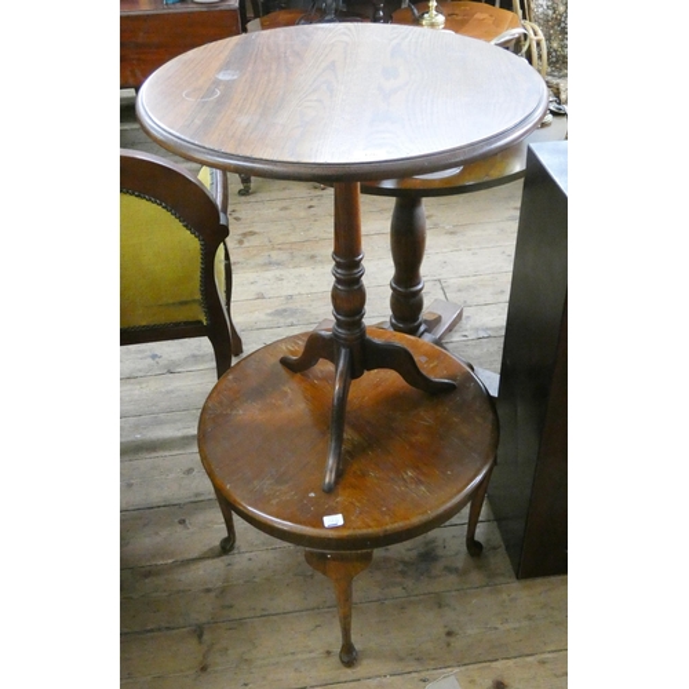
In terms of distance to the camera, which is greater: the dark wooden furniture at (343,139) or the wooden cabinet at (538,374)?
The wooden cabinet.

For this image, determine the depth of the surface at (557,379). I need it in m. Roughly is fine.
About 2.1 m.

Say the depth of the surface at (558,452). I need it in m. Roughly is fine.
About 2.2 m.

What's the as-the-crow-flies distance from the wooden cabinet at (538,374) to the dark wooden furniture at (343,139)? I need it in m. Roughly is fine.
About 0.7 m.

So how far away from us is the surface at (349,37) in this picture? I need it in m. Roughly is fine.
About 2.2 m.

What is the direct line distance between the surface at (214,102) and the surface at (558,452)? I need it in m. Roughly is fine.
About 1.0 m.

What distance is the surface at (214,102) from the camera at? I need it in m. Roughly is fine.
About 1.9 m.

